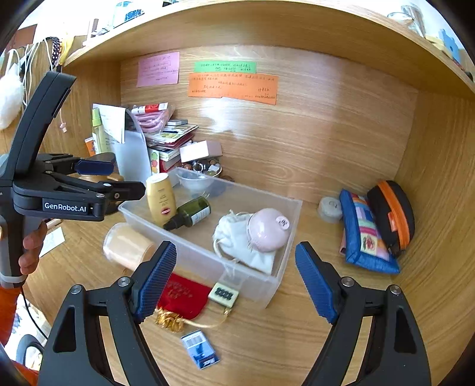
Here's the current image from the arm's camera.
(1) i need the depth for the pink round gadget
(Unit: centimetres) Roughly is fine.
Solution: ~24 cm
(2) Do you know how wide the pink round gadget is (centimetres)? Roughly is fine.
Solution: ~6 cm
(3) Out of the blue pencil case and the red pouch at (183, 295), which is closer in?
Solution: The red pouch
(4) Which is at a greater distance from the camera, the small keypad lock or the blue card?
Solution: The small keypad lock
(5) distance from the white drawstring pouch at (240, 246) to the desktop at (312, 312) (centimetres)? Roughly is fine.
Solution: ~14 cm
